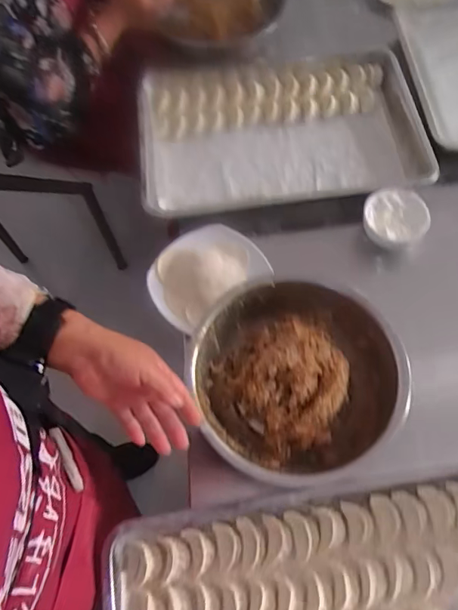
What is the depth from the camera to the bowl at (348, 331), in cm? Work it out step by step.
Edges: (185, 378), (412, 378)
True size parallel to the image plane ≈ 31.2 cm
Size in pixels = 412 - 185 = 227 px
Focal length ≈ 480 px
Depth = focal length · true size / size in pixels = 480 · 31.2 / 227 = 66.0 cm
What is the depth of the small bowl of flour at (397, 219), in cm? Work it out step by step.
Edges: (363, 219), (430, 219)
True size parallel to the image plane ≈ 10.8 cm
Size in pixels = 430 - 363 = 67 px
Depth = focal length · true size / size in pixels = 480 · 10.8 / 67 = 77.4 cm
